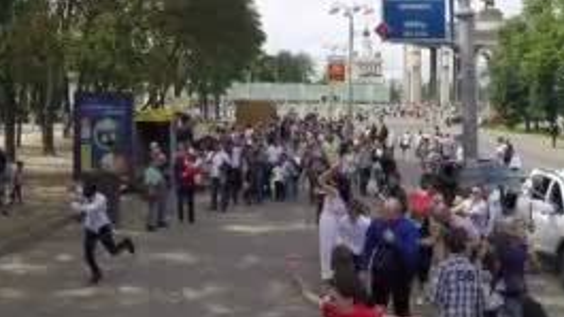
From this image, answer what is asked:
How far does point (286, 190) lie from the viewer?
27648 mm

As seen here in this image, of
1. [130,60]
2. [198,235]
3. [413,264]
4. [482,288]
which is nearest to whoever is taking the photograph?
[482,288]

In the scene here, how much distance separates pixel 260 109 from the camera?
56.3 meters

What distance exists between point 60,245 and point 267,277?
18.0 feet

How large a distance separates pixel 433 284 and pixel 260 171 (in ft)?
61.7

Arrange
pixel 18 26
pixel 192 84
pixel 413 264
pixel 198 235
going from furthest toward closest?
pixel 192 84, pixel 18 26, pixel 198 235, pixel 413 264

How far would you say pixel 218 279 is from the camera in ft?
48.8

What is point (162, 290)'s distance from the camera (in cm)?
1405

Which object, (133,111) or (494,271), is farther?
(133,111)

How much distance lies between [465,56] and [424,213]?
600cm

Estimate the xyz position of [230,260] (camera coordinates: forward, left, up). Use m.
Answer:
(16.73, 0.89, -1.77)

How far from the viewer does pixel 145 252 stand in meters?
17.7

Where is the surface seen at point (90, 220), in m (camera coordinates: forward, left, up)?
(14.40, 2.88, -0.92)

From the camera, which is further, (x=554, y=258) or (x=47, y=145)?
(x=47, y=145)

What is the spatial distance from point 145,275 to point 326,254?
4.94 metres

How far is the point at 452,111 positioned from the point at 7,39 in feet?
172

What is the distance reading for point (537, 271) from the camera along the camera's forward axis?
14.0m

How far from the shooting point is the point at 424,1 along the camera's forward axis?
22296 mm

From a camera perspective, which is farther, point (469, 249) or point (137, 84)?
point (137, 84)

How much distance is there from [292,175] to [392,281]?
58.5 ft

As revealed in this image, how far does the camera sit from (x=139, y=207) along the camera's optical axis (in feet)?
83.6

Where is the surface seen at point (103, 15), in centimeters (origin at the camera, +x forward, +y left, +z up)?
(3566, 669, 534)

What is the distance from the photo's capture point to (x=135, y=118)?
2704 centimetres
